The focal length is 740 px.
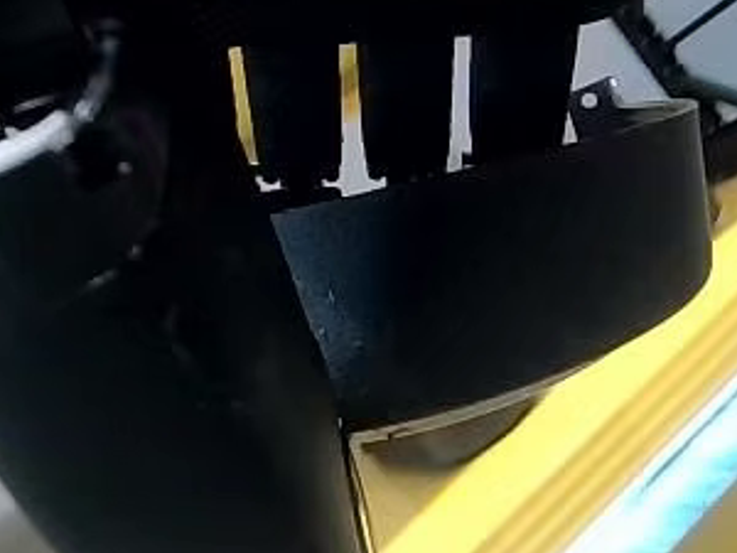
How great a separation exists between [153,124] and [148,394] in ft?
0.067

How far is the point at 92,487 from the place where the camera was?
0.189ft

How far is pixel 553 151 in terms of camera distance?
88 mm

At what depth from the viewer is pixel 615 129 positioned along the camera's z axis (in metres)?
0.093

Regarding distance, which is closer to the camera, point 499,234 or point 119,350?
point 119,350

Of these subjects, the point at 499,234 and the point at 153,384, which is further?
the point at 499,234

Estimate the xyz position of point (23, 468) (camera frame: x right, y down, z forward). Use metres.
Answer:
(-0.027, 0.015, 0.057)

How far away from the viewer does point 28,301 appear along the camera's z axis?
0.051 meters

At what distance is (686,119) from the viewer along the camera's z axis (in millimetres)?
98

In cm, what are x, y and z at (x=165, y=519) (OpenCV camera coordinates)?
(-1.7, 2.0, 6.0)

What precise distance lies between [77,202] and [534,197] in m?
0.055

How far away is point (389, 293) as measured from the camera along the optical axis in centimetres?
8.5

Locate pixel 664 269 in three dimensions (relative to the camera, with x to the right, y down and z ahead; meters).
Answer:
(0.038, -0.001, 0.097)

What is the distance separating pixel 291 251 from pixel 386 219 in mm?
12

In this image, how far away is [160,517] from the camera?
0.060m

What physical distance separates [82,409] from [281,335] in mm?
17

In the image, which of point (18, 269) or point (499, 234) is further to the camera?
point (499, 234)

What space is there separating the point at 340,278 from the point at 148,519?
0.115ft

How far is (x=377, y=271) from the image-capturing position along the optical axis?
0.279 feet

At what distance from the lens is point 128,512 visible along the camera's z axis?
0.195ft
